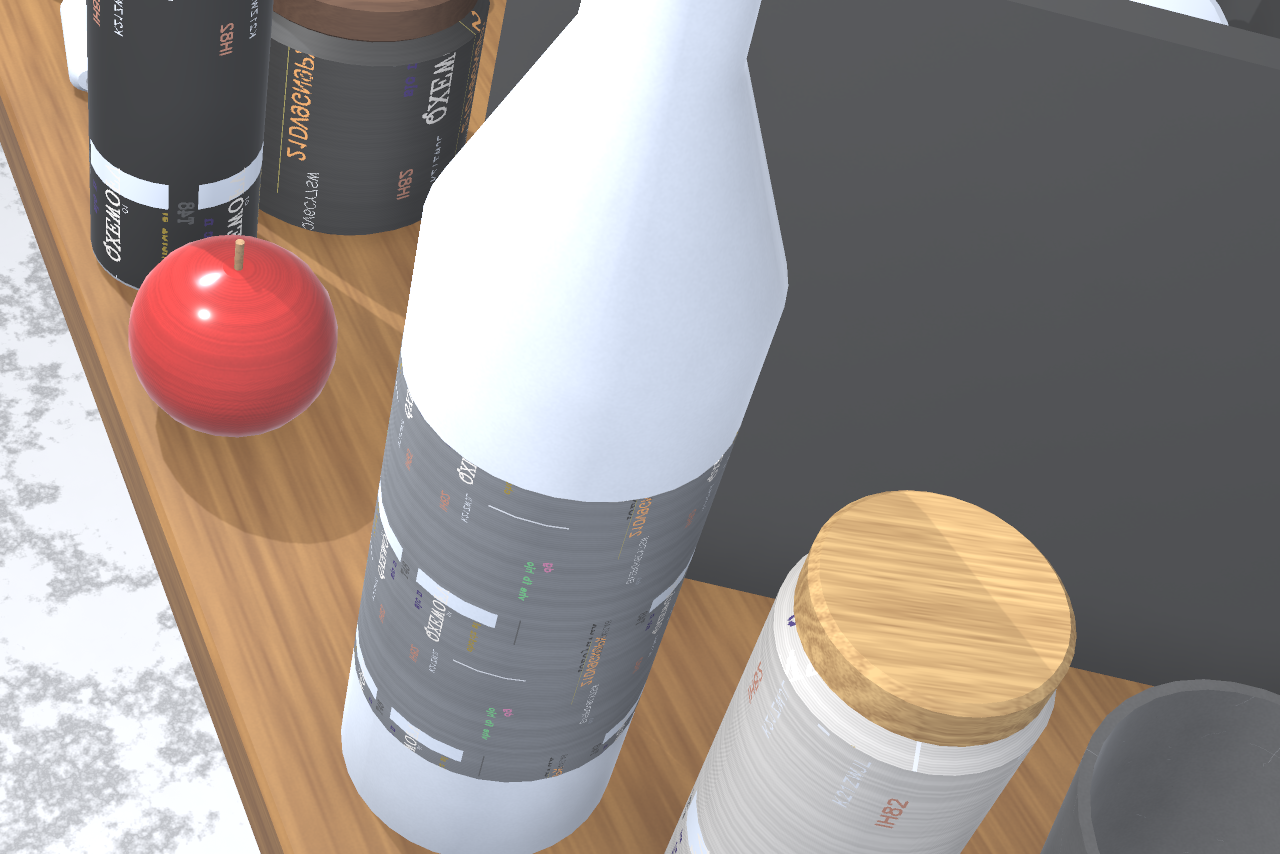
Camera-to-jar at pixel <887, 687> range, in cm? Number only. 36.3
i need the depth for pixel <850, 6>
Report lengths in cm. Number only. 40.5
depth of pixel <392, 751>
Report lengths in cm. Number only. 45.6
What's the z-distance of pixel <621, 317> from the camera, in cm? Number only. 33.8
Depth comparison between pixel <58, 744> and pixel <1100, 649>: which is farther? pixel <58, 744>
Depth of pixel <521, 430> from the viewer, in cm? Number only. 35.7
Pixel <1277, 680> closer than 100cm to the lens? yes
